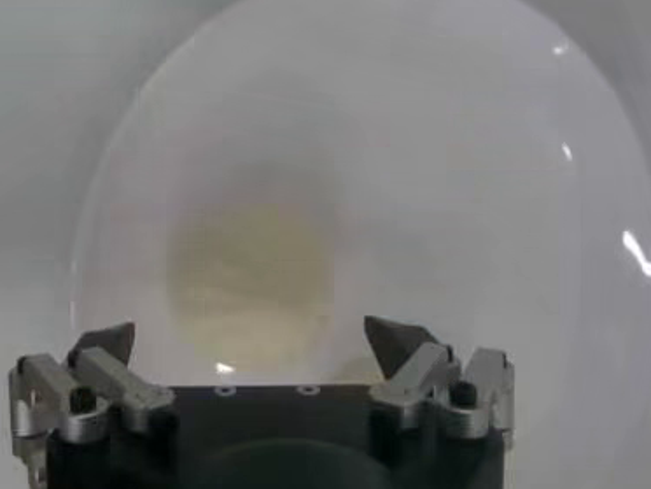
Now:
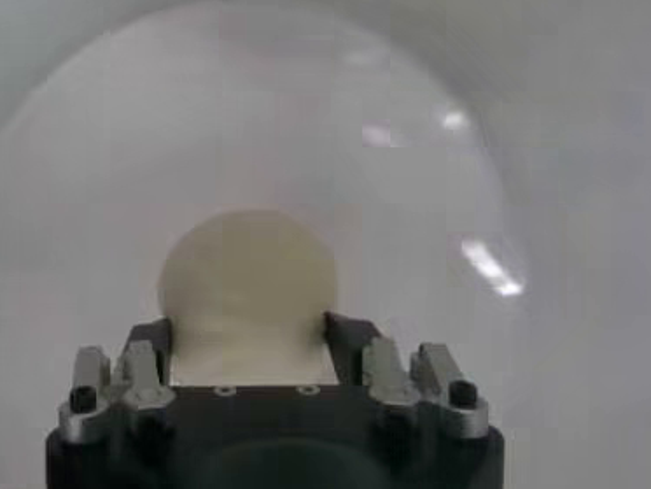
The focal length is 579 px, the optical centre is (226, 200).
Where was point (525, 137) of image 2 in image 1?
out of view
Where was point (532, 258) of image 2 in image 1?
out of view
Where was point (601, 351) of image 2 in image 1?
out of view
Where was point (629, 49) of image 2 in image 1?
out of view
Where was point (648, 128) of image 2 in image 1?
out of view
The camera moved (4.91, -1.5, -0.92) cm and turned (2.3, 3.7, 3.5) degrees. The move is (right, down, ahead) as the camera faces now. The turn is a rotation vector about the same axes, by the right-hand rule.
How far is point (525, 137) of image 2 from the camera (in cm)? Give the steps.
Same point in image 1: out of view, so can't triangulate
Estimated depth: about 36.4 cm
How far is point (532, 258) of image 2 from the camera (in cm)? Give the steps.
Same point in image 1: out of view, so can't triangulate
Estimated depth: about 36.6 cm
